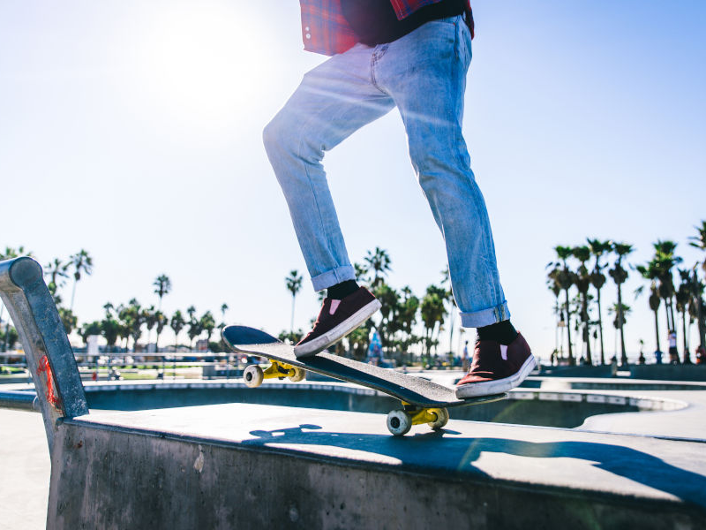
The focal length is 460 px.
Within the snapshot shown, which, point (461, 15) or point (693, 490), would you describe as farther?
point (461, 15)

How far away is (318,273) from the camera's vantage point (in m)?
1.90

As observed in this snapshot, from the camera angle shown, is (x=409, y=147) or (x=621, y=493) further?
(x=409, y=147)

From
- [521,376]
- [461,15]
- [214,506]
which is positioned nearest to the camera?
[214,506]

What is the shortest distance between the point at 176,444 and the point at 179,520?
199 mm

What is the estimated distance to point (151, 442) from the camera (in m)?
1.41

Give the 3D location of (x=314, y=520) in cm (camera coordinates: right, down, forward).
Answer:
(-9, 58, 105)

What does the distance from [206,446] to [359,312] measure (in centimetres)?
76

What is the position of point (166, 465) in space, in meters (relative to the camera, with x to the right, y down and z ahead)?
(-0.55, 0.59, 1.37)

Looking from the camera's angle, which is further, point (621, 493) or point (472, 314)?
point (472, 314)

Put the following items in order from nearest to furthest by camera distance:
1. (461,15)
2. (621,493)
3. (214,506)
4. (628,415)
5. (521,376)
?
(621,493), (214,506), (521,376), (461,15), (628,415)

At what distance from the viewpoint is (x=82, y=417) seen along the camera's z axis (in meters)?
1.74

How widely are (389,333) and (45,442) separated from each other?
63.5 metres

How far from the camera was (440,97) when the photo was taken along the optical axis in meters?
1.69

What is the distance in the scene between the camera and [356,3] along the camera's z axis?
76.0 inches

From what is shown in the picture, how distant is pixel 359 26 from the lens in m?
1.93

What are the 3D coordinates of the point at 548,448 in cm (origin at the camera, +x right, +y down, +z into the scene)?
(49, 45, 116)

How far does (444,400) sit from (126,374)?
29.7 meters

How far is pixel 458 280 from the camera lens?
1635mm

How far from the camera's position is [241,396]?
849 centimetres

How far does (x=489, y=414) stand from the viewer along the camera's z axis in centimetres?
738

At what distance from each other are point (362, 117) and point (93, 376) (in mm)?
13957

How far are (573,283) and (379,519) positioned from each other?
51.1 meters
